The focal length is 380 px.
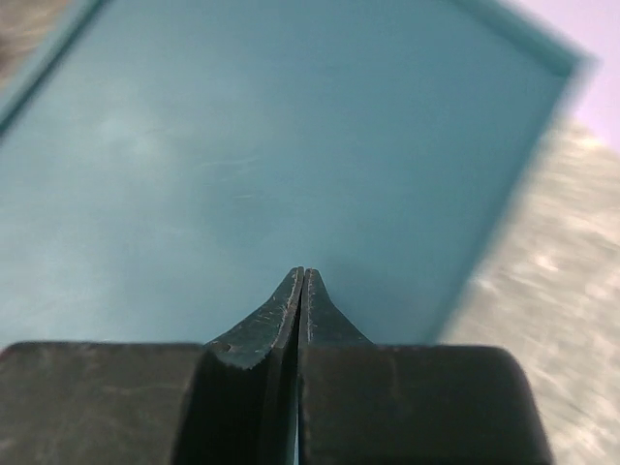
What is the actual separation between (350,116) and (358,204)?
1.75 inches

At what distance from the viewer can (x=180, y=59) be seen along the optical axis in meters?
0.18

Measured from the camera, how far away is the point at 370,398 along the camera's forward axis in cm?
3.1

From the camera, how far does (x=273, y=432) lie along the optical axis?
6.5 cm

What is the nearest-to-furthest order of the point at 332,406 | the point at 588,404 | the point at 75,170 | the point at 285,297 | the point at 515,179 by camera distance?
the point at 332,406
the point at 285,297
the point at 75,170
the point at 515,179
the point at 588,404

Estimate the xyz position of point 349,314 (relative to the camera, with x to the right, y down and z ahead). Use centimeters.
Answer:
(1.5, 4.0, 18.1)

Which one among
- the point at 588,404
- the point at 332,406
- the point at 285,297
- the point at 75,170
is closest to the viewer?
the point at 332,406

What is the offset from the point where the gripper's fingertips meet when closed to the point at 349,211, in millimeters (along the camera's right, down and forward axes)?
(21, -28, 36)

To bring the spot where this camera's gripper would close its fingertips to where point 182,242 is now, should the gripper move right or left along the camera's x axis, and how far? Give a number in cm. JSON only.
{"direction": "left", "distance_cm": 5.7}

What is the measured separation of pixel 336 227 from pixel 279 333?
0.341 feet

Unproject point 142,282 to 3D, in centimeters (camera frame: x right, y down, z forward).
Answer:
(-7.9, 2.3, 17.1)

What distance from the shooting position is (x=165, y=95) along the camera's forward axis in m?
0.18

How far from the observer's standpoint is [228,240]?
0.582ft

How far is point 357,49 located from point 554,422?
0.38 metres

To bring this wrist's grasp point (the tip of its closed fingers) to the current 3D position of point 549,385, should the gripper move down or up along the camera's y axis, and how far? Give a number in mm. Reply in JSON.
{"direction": "down", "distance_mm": 130}

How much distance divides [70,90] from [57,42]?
22 mm

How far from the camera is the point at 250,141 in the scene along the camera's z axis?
0.18 m

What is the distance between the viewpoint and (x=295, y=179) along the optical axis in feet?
0.60

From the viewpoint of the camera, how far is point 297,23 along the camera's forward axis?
19.1 centimetres

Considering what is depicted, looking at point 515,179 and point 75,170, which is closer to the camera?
point 75,170

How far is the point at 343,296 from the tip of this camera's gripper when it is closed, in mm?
39

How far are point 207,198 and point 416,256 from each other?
10.4 centimetres

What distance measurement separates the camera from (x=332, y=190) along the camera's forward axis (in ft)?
0.61

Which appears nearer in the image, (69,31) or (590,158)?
(69,31)

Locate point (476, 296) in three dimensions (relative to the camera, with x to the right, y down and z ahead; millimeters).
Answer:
(150, 63, 359)

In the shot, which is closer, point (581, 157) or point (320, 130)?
point (320, 130)
